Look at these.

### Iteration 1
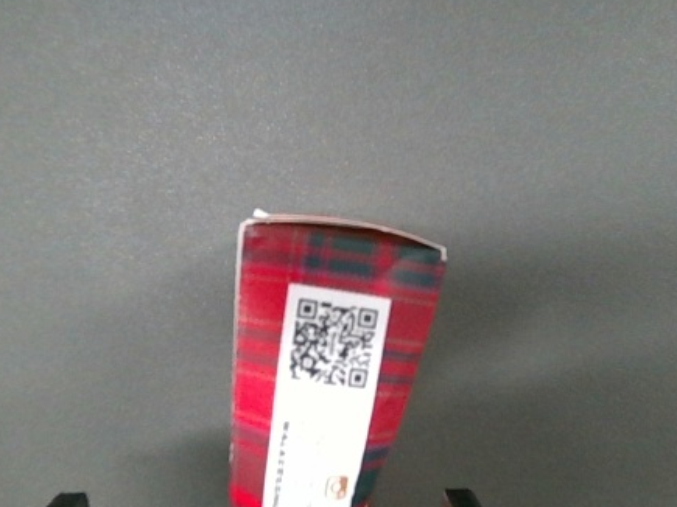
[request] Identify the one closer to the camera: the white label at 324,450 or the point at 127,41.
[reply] white label at 324,450
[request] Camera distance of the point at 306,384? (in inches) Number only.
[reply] 4
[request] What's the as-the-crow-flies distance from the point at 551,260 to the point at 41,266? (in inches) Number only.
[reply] 7
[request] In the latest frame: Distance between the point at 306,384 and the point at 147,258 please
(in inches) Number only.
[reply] 5

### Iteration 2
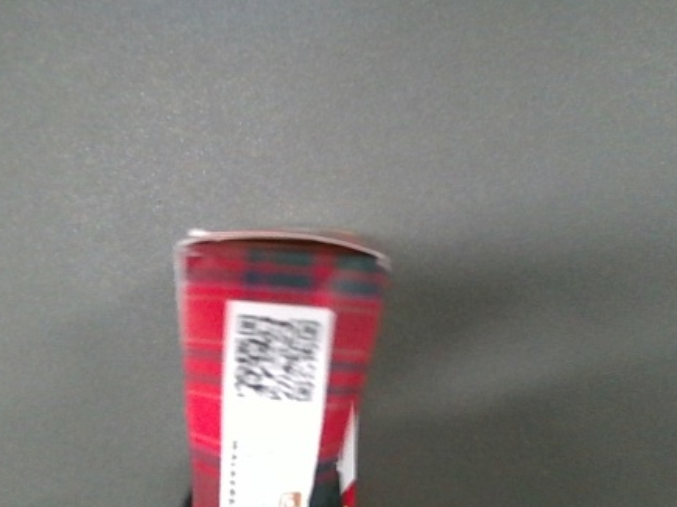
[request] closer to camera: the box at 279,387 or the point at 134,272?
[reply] box at 279,387
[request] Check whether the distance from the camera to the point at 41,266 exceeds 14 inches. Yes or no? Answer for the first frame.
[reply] No.
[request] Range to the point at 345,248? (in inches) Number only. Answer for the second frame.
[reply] 8

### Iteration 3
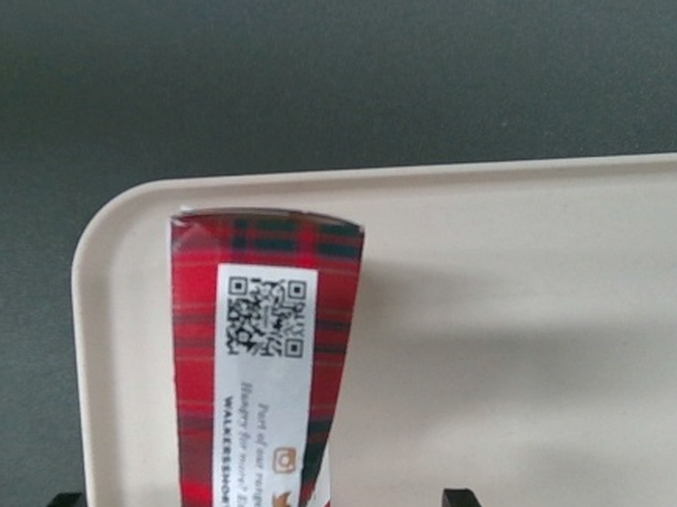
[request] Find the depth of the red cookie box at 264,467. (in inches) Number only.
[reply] 4
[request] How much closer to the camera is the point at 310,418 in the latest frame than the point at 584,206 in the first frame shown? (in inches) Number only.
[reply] 4
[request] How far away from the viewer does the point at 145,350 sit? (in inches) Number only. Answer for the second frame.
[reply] 8
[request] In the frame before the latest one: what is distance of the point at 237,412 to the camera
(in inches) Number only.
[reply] 5
